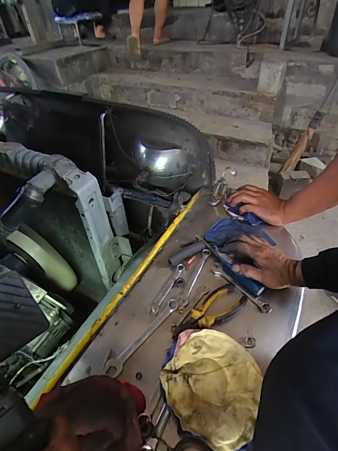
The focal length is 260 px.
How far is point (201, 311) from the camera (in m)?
0.47
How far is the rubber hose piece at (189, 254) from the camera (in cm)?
59.1
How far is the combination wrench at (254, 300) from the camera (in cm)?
53.5
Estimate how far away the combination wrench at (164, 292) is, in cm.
53.9
